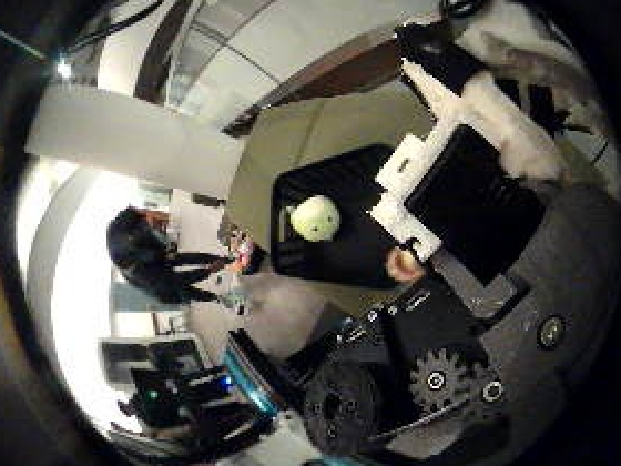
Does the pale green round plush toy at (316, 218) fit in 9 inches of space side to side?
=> Yes.
